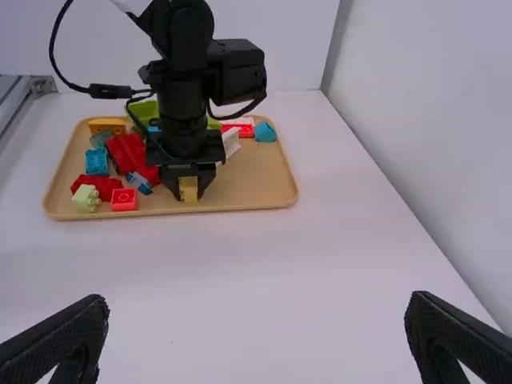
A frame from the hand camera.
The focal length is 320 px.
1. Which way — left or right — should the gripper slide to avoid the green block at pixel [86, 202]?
Right
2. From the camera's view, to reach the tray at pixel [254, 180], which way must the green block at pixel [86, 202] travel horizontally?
Right
